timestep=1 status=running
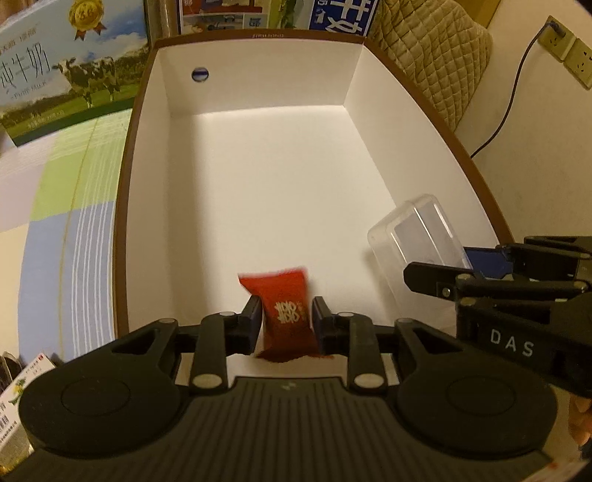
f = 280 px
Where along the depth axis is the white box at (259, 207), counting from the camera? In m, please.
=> 0.269
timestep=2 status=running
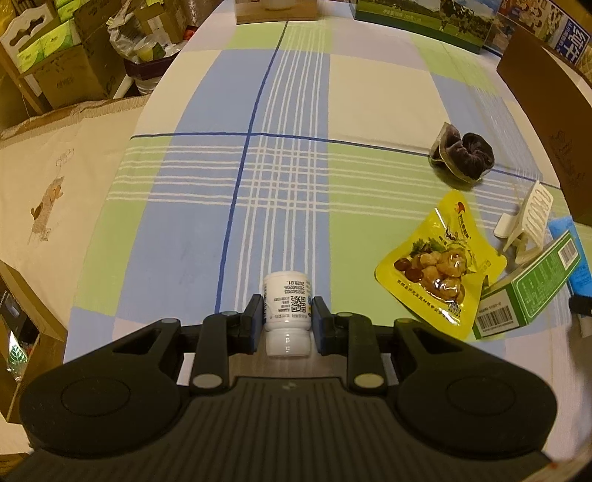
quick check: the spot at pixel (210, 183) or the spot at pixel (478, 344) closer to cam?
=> spot at pixel (478, 344)
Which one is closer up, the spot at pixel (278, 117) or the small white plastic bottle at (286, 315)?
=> small white plastic bottle at (286, 315)
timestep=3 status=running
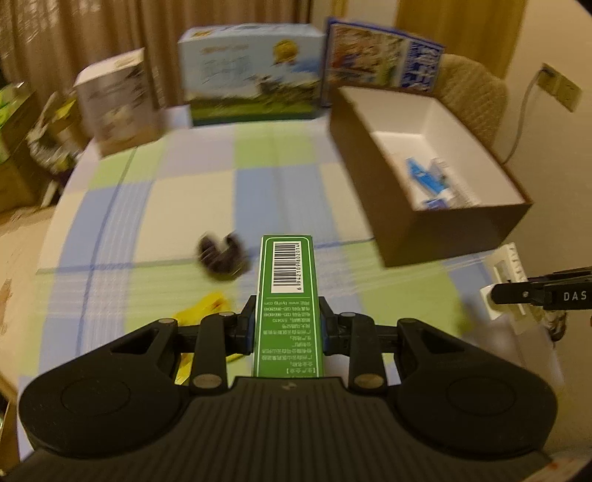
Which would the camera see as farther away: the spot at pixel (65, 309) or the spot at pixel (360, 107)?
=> spot at pixel (360, 107)
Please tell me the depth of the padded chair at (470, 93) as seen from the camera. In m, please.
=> 0.631
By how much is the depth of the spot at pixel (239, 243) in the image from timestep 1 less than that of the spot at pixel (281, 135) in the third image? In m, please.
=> 0.286
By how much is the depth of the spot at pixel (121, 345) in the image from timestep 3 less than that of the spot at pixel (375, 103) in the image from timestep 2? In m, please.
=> 0.191
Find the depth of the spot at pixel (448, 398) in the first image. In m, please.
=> 0.048
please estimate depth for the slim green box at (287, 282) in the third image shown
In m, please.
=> 0.131
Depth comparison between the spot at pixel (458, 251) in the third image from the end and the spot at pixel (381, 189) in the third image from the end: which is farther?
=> spot at pixel (381, 189) in the third image from the end
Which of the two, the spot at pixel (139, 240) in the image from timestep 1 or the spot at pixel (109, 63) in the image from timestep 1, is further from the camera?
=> spot at pixel (109, 63) in the image from timestep 1
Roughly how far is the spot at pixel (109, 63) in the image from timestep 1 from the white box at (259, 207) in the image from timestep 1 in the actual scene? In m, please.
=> 0.273
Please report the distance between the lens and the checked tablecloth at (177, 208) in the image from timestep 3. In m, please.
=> 0.401
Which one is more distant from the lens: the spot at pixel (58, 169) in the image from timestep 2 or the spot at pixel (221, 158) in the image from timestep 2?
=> spot at pixel (58, 169) in the image from timestep 2
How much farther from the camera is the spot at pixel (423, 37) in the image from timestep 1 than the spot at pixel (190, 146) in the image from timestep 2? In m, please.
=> 0.155
